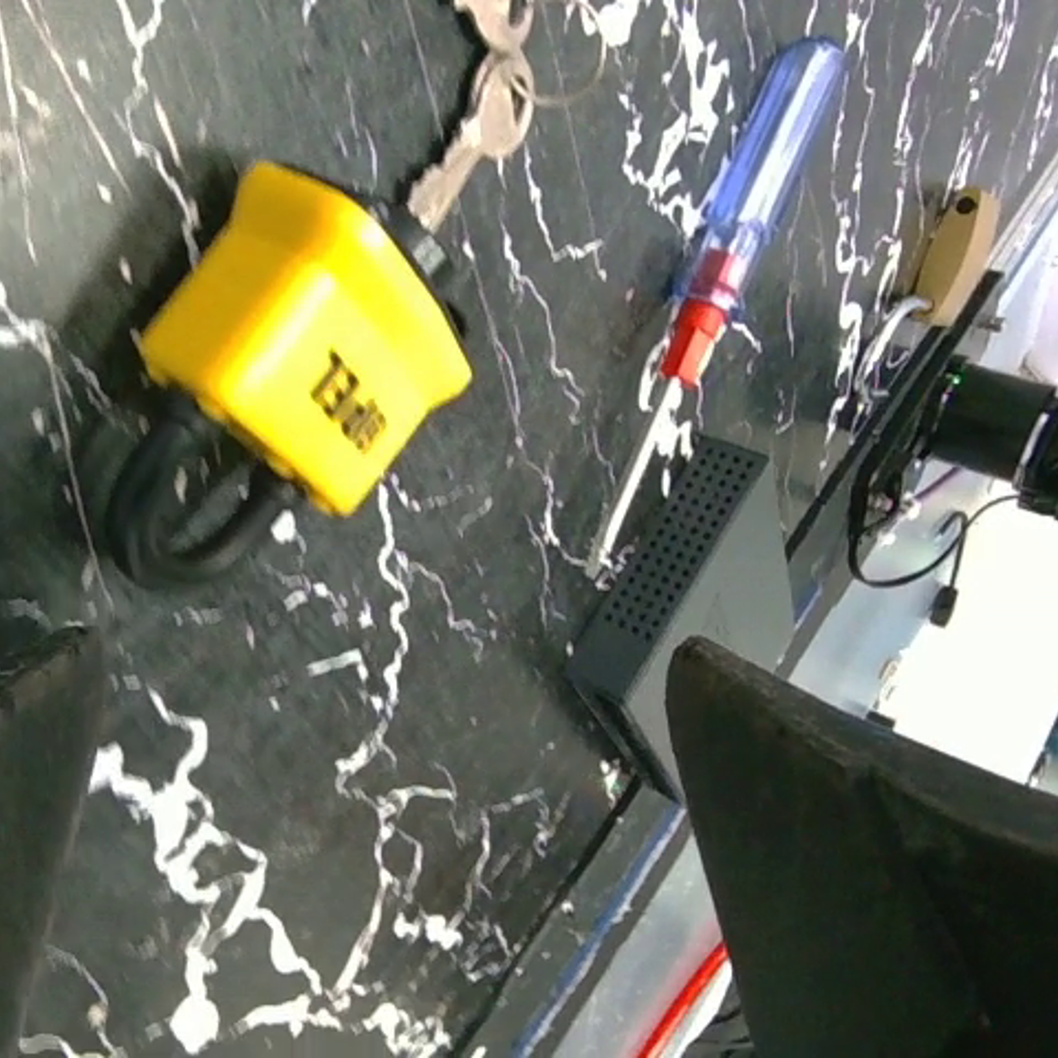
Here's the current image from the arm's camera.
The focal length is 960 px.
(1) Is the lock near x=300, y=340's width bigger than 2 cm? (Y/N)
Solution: Y
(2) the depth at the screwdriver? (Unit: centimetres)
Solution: The screwdriver is at a depth of 26 cm.
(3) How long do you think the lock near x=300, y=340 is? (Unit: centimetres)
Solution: The true length of the lock near x=300, y=340, not its pixel size, is 8 cm.
